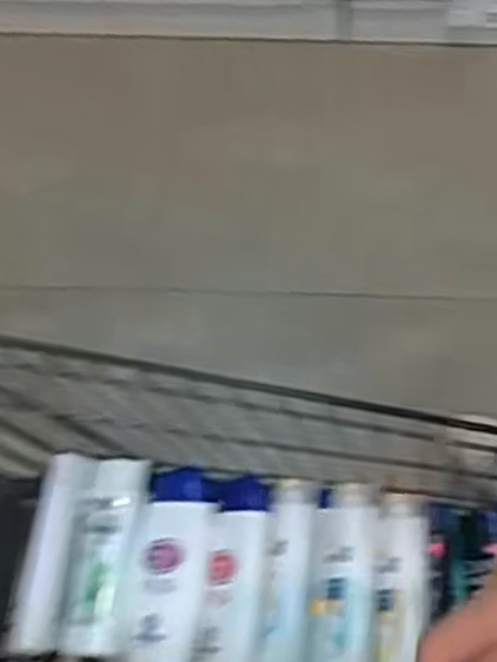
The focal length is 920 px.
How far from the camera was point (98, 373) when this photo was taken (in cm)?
68.3

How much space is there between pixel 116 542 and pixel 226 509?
0.104 meters

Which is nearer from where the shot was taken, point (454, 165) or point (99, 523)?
point (99, 523)

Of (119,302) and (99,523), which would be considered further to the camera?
(119,302)

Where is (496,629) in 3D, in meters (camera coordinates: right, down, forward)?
(0.102, 0.122, 0.371)

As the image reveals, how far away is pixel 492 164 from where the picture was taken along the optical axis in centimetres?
158.3

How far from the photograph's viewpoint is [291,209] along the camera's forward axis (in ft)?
5.409

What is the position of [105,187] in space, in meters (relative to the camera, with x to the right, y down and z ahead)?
(-0.243, -0.248, 1.626)

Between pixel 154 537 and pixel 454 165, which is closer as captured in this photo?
pixel 154 537

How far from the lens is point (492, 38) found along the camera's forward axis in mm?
1623

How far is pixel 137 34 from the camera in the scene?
5.727ft

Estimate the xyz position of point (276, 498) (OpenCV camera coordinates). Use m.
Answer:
(0.027, 0.154, 0.852)

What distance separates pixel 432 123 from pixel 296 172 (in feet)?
0.841

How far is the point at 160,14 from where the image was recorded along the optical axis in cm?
168.7

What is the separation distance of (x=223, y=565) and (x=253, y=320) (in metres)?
0.720

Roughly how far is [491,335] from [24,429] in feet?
2.499

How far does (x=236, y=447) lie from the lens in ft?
2.636

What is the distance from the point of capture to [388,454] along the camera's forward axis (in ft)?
2.546

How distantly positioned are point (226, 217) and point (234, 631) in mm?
966

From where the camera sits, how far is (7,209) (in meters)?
1.606

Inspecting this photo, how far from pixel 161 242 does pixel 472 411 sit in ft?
2.089
